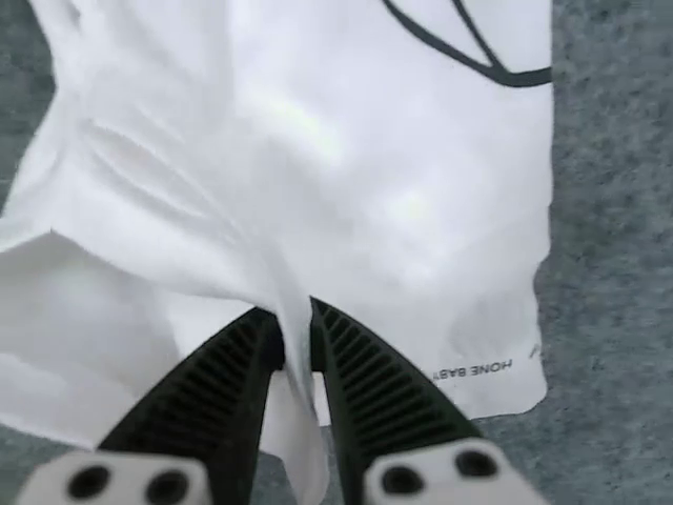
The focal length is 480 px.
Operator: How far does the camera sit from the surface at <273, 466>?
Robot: 206 mm.
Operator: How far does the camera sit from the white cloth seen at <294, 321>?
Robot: 136 mm.
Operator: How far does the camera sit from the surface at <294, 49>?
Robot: 136 mm.
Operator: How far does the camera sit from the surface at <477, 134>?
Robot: 153 mm.
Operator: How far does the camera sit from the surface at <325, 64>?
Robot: 139 mm.
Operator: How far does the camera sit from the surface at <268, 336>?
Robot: 116 mm.
